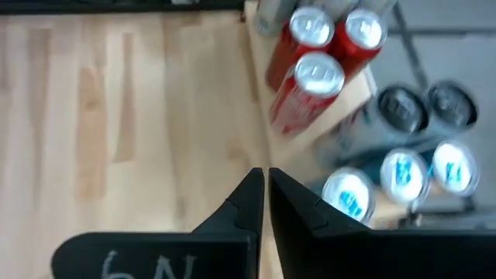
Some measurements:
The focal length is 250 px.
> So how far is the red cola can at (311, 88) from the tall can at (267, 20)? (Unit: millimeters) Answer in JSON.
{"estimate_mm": 192}
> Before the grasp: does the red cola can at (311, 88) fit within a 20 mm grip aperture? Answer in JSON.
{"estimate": false}
